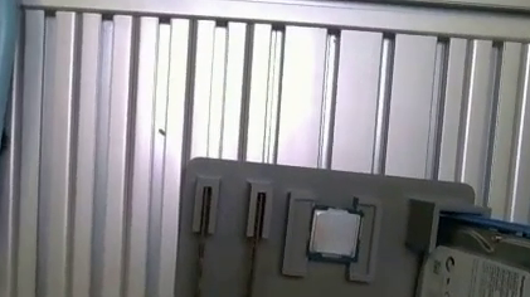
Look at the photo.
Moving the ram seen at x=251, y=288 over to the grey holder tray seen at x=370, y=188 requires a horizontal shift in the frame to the right.
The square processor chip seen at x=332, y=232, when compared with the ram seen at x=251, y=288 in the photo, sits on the right.
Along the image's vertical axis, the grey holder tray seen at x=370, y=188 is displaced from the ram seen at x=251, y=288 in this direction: up.
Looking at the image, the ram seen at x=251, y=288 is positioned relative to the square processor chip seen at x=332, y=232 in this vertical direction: down.
